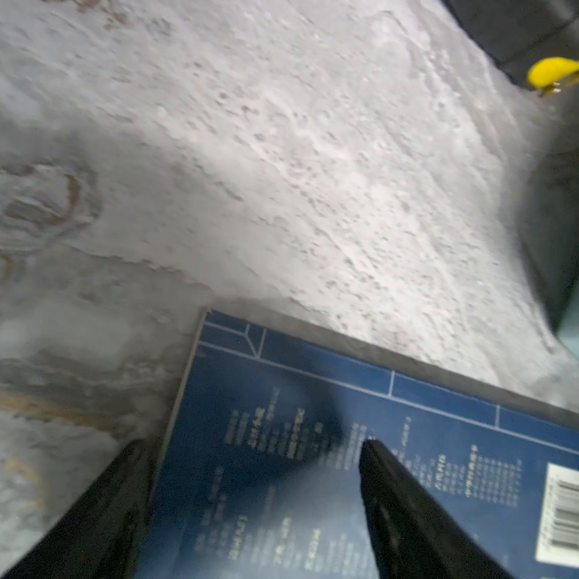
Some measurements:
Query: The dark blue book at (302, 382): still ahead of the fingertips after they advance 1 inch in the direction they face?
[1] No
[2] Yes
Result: [1] No
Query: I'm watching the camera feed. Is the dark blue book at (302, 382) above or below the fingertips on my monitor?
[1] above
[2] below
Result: [1] above
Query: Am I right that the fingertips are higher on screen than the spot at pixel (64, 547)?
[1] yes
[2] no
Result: [1] yes
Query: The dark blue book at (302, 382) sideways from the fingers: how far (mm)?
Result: right: 12 millimeters
